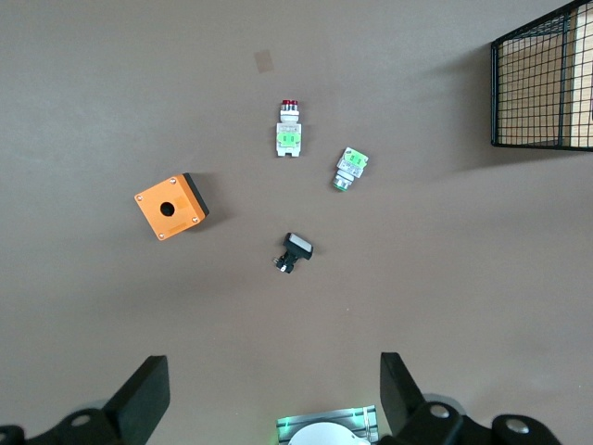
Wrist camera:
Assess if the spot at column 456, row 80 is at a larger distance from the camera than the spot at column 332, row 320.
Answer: no
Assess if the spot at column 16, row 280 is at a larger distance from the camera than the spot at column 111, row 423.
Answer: yes
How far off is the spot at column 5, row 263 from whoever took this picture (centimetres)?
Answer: 61.0 centimetres
